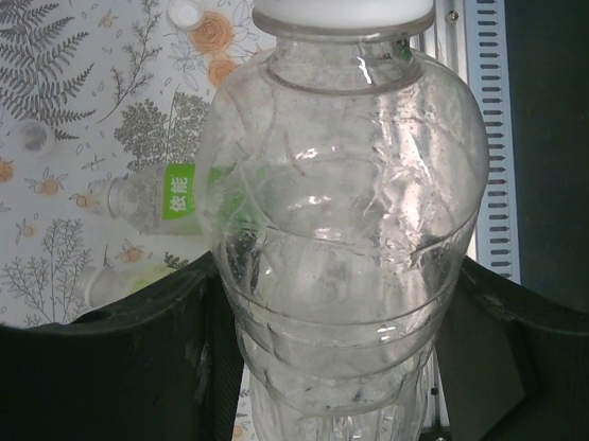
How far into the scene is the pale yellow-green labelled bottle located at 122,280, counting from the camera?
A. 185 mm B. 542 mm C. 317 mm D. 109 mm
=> C.
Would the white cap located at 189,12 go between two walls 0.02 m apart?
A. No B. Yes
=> A.
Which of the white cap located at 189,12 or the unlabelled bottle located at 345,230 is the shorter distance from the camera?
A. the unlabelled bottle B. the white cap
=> A.
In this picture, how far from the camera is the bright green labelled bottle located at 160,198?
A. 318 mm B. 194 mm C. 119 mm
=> A.
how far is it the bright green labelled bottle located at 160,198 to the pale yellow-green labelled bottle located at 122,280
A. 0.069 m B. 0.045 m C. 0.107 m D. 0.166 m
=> A.
